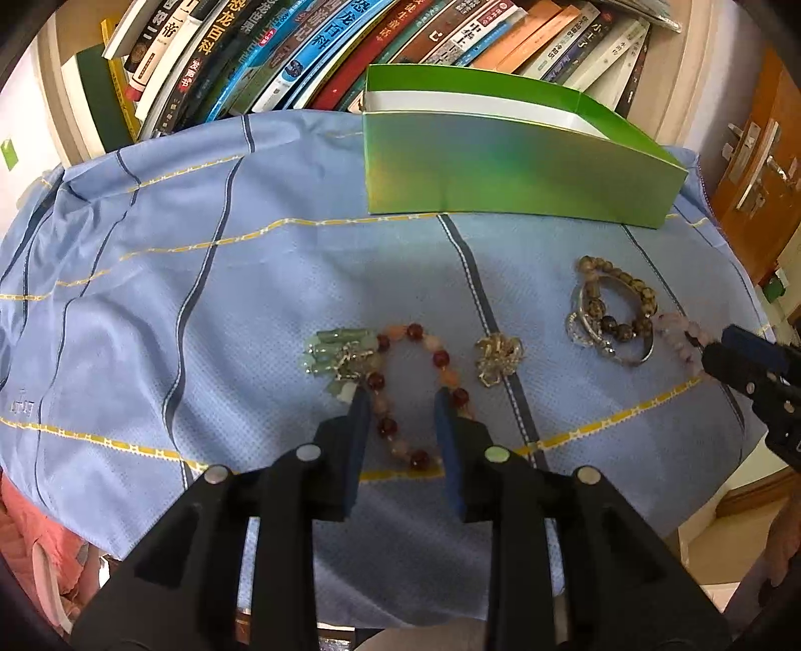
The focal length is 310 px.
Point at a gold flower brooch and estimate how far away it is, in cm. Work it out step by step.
Pixel: (498, 359)
Edge pixels: (499, 332), (500, 383)
Size in pixels = sqrt((500 - 499)**2 + (383 - 332)**2) = 51 px
True size ~ 2.4 cm
Distance from the camera = focal length * true size / size in pixels = 310 * 2.4 / 51 = 14.6 cm
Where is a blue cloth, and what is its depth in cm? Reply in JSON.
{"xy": [201, 301], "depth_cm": 15.5}
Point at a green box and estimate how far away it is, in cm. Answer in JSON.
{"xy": [501, 166], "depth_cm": 17.0}
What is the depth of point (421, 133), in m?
0.150
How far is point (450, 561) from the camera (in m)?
0.089
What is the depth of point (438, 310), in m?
0.156
